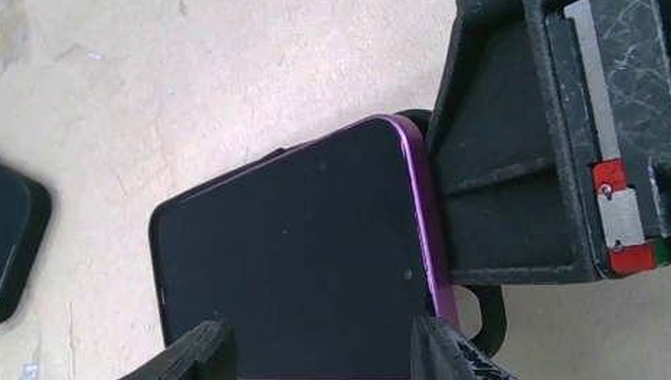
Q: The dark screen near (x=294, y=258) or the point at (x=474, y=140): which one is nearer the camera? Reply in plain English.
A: Between the dark screen near (x=294, y=258) and the point at (x=474, y=140), the lens is nearest to the point at (x=474, y=140).
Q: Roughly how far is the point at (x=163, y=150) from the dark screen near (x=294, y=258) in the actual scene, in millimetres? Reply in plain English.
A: A straight line from the point at (x=163, y=150) to the dark screen near (x=294, y=258) would be 125mm long.
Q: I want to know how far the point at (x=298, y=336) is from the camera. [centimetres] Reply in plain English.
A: The estimated depth of the point at (x=298, y=336) from the camera is 18.3cm.
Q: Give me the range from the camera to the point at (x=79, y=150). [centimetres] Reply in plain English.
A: The range from the camera to the point at (x=79, y=150) is 30.5cm.
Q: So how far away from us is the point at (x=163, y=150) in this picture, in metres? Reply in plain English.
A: Measured from the camera, the point at (x=163, y=150) is 0.285m away.
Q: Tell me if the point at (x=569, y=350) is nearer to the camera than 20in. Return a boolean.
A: true
